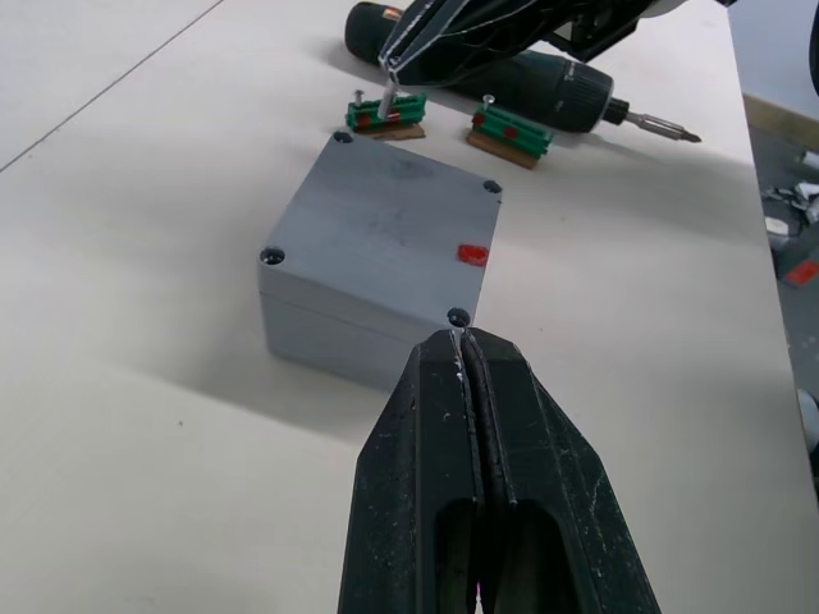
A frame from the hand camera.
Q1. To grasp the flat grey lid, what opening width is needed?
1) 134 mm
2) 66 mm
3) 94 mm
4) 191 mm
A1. 2) 66 mm

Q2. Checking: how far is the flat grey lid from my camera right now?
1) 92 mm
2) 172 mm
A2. 2) 172 mm

